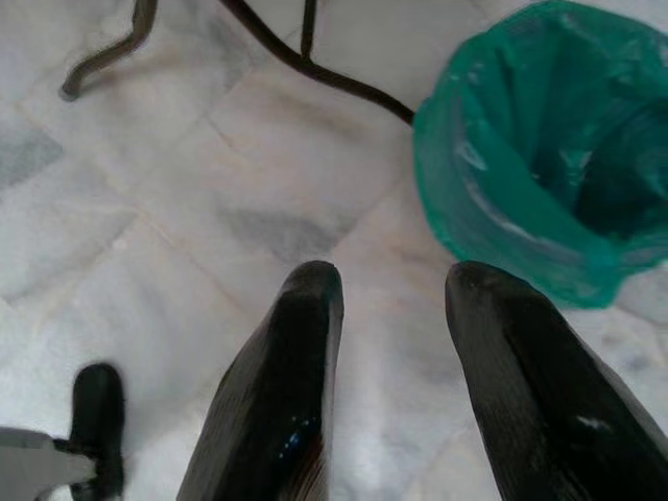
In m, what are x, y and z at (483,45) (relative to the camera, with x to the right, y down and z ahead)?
(0.153, -0.208, 0.432)

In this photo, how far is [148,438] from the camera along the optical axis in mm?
621

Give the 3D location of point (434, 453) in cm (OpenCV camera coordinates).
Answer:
(14.7, 30.5, 61.9)

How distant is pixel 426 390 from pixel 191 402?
0.354 m

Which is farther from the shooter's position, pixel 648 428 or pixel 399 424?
pixel 399 424

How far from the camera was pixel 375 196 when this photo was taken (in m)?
0.697

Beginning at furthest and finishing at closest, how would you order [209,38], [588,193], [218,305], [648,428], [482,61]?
[209,38] > [218,305] > [588,193] > [482,61] > [648,428]

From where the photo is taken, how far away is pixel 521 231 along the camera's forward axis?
15.48 inches

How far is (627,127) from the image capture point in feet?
1.614

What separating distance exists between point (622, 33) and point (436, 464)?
58.9 centimetres

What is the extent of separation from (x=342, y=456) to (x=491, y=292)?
0.623 metres

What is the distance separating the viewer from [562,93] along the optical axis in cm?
48.1

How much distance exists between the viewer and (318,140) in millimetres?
717

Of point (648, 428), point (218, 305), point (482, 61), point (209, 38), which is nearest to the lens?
point (648, 428)

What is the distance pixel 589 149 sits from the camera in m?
0.545

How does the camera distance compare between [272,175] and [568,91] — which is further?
[272,175]

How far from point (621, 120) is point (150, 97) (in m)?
0.717

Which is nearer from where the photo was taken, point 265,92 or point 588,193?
point 588,193

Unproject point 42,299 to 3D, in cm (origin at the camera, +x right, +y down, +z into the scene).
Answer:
(-46.8, 8.3, 66.9)

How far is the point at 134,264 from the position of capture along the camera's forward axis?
0.676 metres

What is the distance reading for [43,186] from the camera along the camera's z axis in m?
0.709

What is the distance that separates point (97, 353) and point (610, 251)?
0.696m

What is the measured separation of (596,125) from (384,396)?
0.463 metres
